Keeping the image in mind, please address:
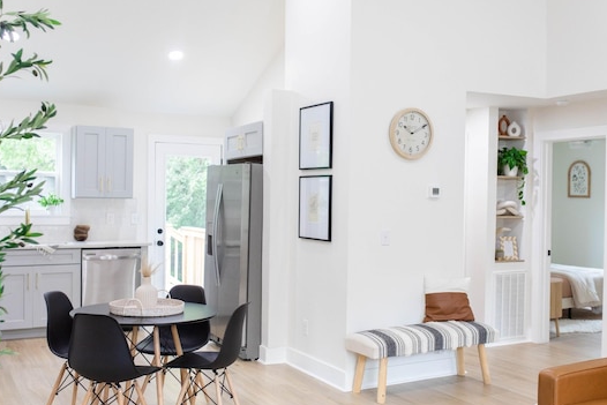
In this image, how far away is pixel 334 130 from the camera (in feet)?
17.1

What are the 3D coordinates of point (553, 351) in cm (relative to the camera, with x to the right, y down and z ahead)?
(238, 142, 638)

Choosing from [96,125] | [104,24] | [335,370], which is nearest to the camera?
[335,370]

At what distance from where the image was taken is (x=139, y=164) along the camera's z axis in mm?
7813

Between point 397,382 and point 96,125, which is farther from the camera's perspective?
point 96,125

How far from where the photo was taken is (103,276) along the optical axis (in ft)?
22.9

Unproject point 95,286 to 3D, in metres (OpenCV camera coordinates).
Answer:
(-2.12, 0.86, 6.92)

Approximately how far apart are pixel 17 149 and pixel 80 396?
3.51m

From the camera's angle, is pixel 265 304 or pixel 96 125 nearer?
pixel 265 304

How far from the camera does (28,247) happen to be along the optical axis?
20.9ft

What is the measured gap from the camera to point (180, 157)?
810 centimetres

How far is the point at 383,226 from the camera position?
5.16 meters

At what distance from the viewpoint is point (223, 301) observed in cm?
613

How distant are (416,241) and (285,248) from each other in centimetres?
116

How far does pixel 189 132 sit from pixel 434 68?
3724 mm

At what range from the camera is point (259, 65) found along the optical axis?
295 inches

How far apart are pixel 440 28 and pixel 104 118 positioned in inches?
160

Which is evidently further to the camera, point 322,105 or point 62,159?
point 62,159

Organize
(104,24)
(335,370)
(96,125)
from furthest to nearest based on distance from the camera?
(96,125) → (104,24) → (335,370)

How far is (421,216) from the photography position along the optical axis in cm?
533

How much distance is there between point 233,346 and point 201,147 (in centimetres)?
462

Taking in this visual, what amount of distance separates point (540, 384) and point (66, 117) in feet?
19.2

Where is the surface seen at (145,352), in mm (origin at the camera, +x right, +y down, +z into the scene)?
(-1025, 977, 4408)
